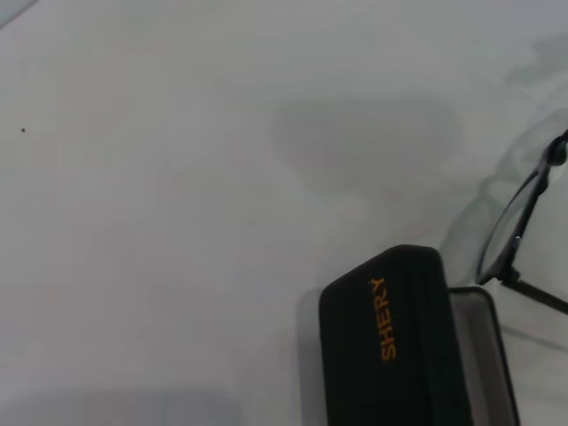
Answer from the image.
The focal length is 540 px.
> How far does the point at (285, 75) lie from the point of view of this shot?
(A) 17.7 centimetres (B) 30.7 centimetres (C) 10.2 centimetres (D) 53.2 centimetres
B
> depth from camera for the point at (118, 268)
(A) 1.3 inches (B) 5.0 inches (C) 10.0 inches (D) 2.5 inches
C
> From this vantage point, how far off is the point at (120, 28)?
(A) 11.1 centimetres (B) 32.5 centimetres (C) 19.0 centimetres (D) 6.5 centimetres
B
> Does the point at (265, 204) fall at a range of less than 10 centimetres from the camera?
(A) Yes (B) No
B
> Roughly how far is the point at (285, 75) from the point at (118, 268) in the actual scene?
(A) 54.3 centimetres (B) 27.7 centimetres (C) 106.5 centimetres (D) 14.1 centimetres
D
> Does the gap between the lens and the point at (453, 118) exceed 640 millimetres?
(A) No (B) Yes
A
